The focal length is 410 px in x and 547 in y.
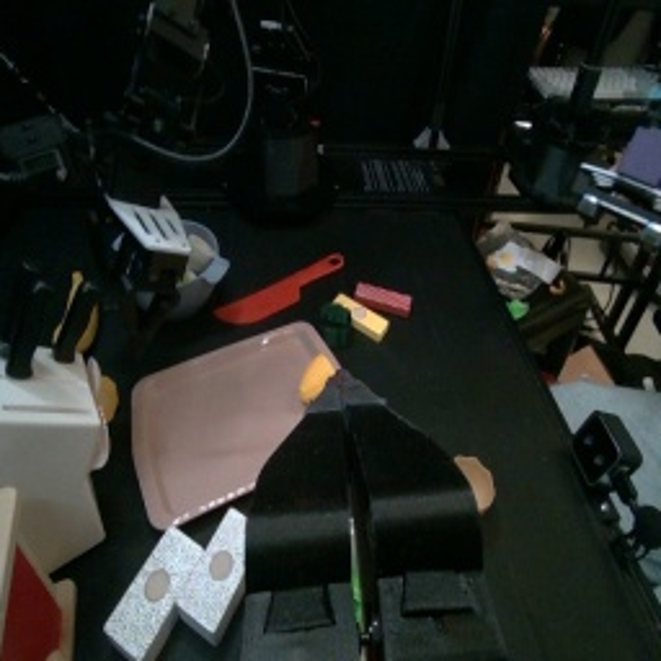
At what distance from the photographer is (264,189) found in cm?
70.4

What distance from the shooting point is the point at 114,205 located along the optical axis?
12.86 inches

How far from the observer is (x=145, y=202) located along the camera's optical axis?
0.340 m

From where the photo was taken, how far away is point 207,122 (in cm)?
84.2

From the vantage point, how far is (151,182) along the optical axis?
0.336m

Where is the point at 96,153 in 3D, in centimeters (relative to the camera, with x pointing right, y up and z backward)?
(-18.7, 10.7, -31.9)

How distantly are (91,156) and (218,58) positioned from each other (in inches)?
22.57

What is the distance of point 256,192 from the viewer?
710 millimetres

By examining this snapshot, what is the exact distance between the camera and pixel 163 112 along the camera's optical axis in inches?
12.74

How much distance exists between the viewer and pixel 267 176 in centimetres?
68.9

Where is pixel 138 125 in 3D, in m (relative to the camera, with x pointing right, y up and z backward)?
(-0.153, 0.123, -0.316)

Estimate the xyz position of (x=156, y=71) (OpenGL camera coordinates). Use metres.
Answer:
(-0.140, 0.157, -0.320)

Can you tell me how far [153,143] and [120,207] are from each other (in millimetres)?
48

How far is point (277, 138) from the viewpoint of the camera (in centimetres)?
65.5
